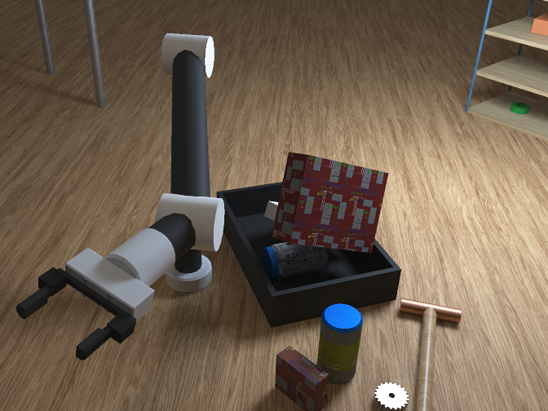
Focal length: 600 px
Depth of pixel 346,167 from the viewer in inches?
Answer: 44.0
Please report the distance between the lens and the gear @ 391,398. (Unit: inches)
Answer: 37.4
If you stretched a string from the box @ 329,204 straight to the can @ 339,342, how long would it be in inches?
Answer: 10.8
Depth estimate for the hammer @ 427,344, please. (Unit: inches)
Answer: 41.1
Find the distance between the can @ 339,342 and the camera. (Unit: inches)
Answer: 37.1
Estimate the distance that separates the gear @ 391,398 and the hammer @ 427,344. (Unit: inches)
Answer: 5.5
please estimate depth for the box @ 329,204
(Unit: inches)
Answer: 43.6
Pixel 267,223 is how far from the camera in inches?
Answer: 54.6
